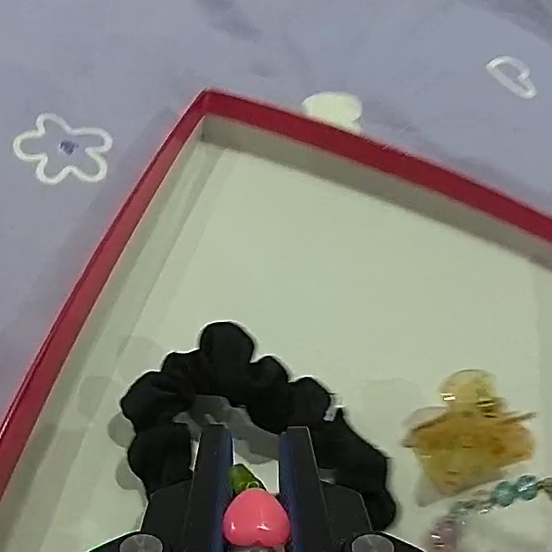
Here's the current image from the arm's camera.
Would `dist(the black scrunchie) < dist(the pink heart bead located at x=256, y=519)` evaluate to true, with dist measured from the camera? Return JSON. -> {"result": "no"}
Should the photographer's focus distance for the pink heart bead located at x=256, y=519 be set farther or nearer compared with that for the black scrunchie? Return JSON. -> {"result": "nearer"}
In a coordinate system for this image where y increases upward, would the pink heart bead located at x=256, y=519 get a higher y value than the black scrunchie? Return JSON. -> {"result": "no"}
